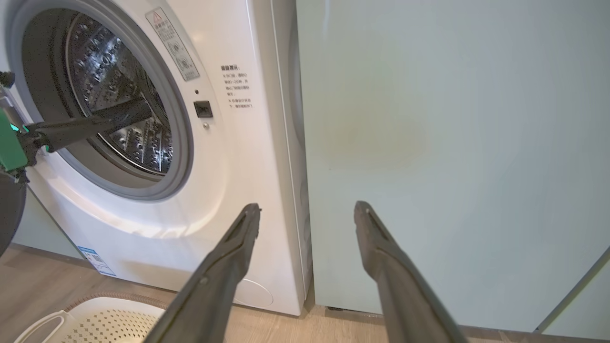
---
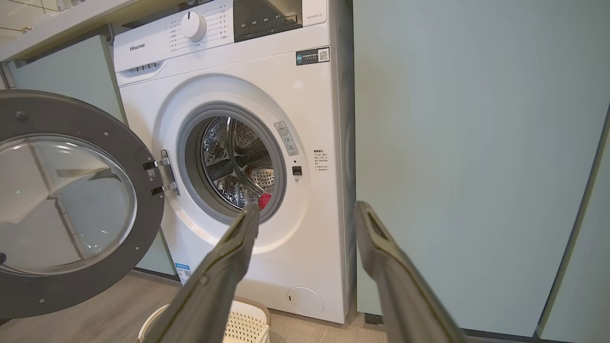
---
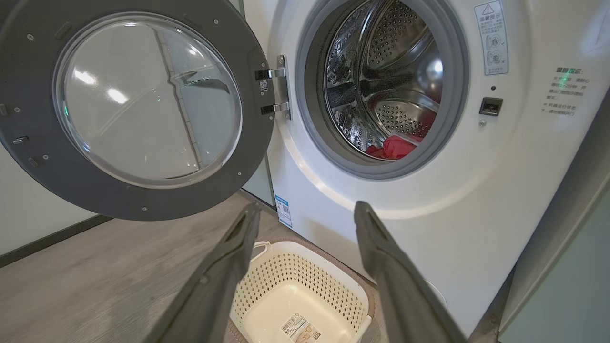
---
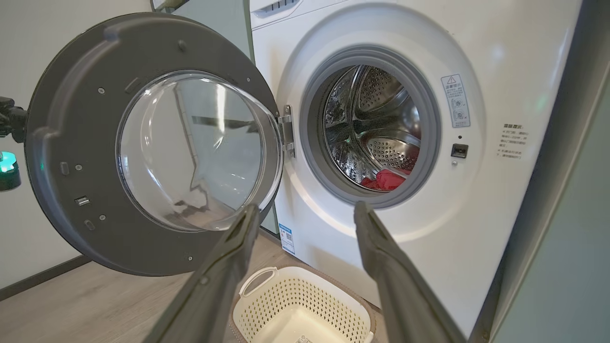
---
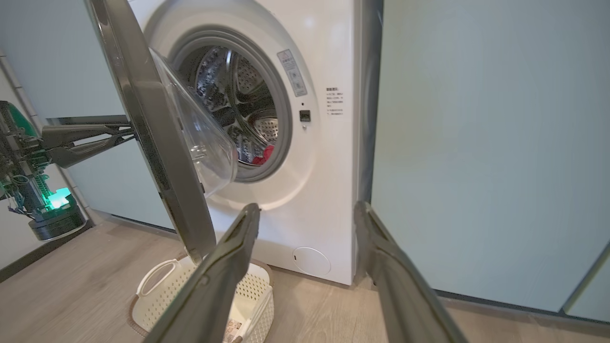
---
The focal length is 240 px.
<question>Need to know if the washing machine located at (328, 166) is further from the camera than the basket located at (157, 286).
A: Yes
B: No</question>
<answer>B: No</answer>
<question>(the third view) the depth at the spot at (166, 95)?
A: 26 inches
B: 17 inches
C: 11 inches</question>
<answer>B: 17 inches</answer>
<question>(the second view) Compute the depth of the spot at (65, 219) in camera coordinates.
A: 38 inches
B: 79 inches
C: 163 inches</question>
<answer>A: 38 inches</answer>
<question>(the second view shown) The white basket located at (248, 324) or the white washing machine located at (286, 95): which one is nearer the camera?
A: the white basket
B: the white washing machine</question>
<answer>B: the white washing machine</answer>
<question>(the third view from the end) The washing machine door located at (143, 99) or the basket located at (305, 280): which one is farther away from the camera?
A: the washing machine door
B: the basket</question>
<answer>B: the basket</answer>
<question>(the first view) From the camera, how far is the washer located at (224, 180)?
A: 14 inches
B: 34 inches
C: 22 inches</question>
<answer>A: 14 inches</answer>
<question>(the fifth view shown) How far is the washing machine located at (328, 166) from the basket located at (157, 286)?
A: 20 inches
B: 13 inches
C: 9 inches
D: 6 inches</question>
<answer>A: 20 inches</answer>
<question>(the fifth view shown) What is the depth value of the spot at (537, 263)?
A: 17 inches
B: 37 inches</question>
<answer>A: 17 inches</answer>
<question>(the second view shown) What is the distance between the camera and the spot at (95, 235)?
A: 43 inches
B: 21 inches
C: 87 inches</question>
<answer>B: 21 inches</answer>
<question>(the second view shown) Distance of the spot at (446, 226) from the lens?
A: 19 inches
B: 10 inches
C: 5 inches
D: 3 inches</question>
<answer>A: 19 inches</answer>
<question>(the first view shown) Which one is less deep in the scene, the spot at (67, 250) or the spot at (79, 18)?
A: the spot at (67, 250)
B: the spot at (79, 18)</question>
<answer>B: the spot at (79, 18)</answer>
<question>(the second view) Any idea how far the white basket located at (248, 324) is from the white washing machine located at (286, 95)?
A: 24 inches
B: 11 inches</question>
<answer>A: 24 inches</answer>
